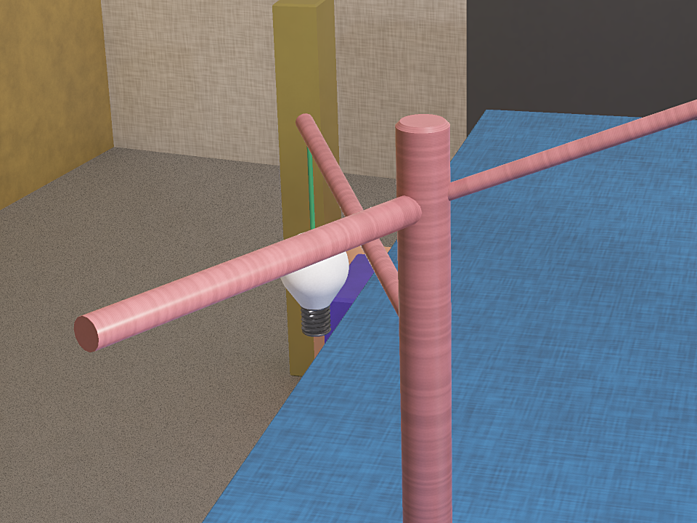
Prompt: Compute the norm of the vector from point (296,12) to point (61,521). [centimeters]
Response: about 96.9 cm

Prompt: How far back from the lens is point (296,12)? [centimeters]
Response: about 277.1 cm

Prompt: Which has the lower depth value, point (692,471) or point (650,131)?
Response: point (650,131)

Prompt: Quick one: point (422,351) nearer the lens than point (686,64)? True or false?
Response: true

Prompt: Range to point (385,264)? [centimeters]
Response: about 74.2 cm

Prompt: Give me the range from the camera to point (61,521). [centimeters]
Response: about 258.1 cm

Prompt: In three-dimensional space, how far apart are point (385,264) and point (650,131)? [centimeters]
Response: about 15.4 cm

